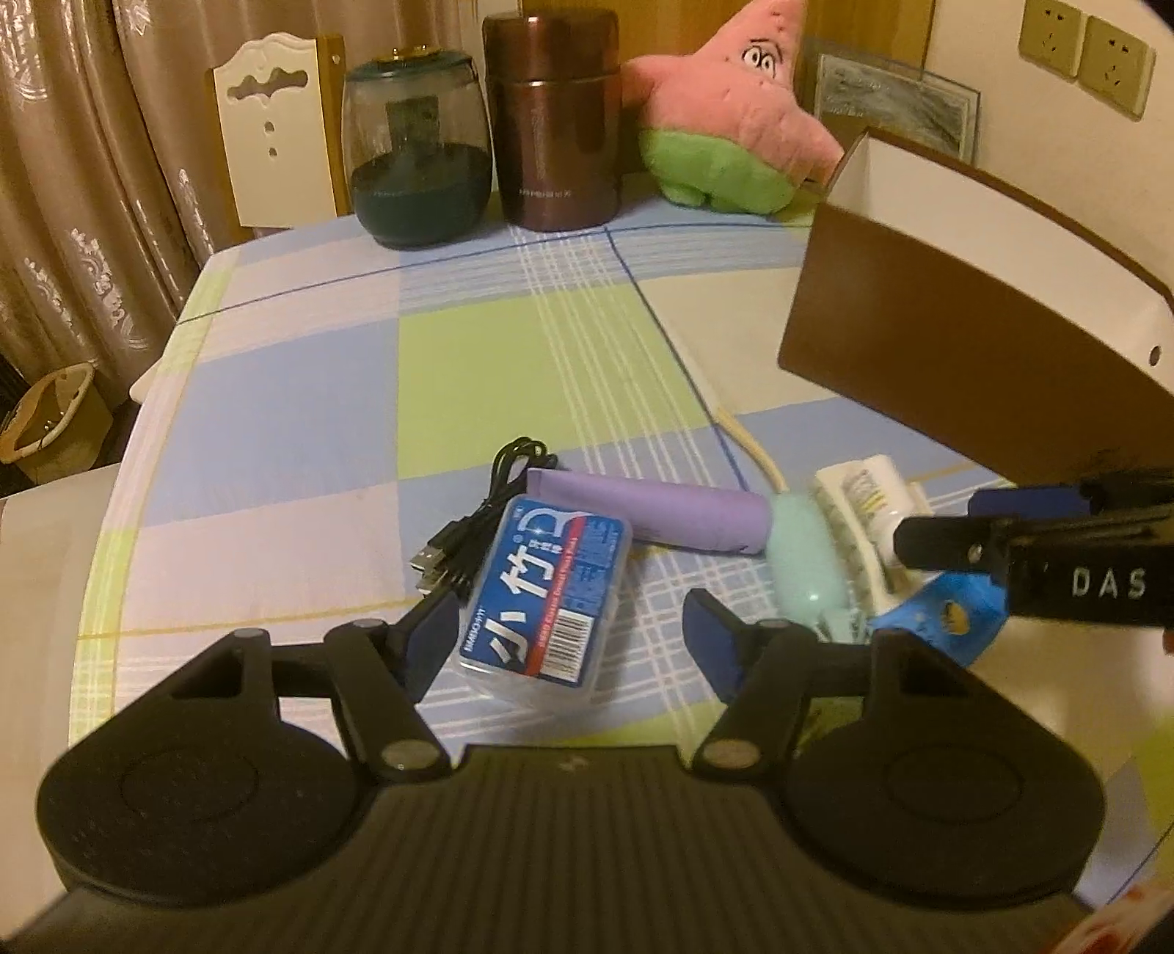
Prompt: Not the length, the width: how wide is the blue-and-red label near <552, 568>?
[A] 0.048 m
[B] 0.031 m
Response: A

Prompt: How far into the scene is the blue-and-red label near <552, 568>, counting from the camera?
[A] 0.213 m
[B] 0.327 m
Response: A

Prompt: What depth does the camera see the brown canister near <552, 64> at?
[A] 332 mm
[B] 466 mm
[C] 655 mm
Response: A

